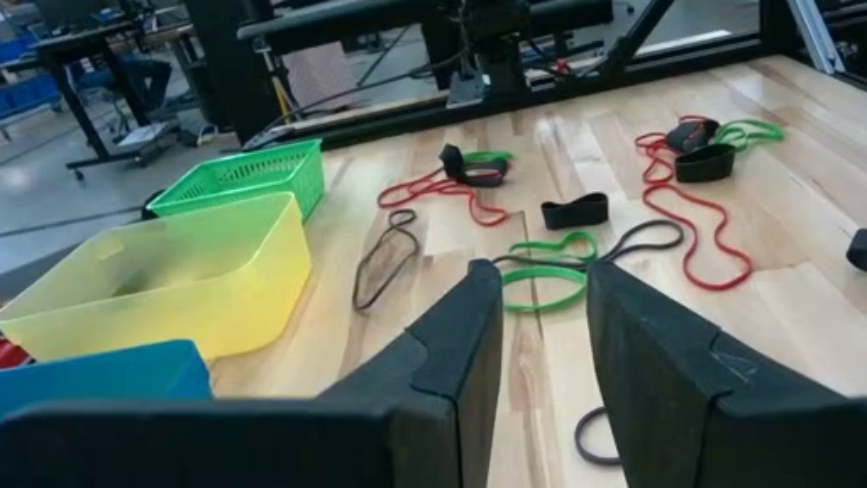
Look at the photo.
From the wrist camera view, how far is the blue bin at [158, 370] from the fingertips?
a) 28.5cm
b) 46.3cm
Answer: a) 28.5cm
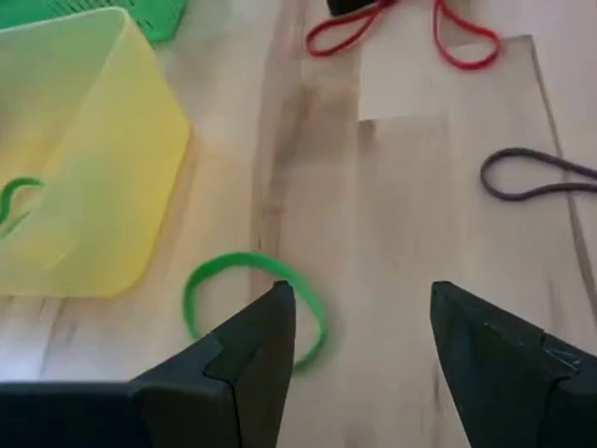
From the wrist camera view, how far is the yellow basket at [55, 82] from the fingertips?
a) 14.8cm
b) 22.7cm
Answer: b) 22.7cm
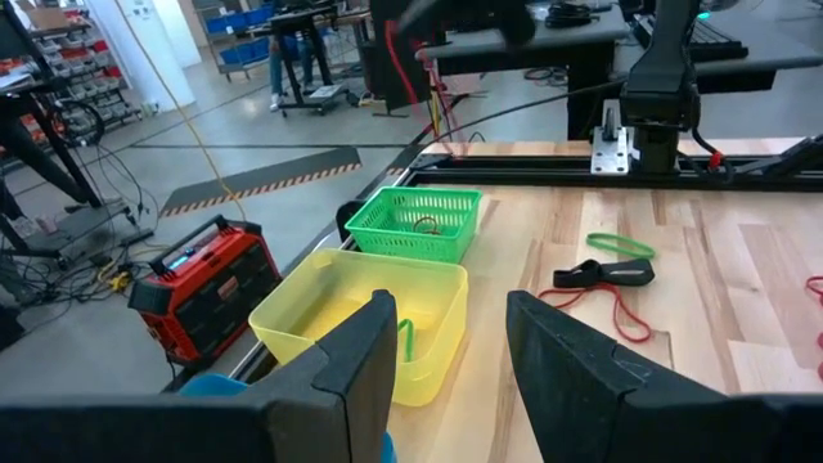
From the wrist camera view, how far is the yellow basket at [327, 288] from the fingertips?
a) 63.0cm
b) 39.3cm
c) 101.1cm
d) 24.5cm
Answer: b) 39.3cm
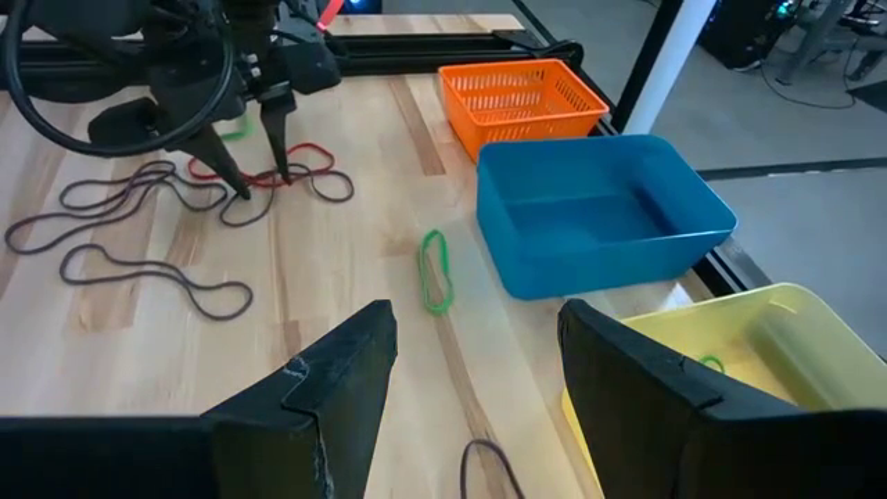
From the wrist camera view, how far is the yellow basket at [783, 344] from the fingertips?
a) 15.1cm
b) 32.4cm
Answer: b) 32.4cm
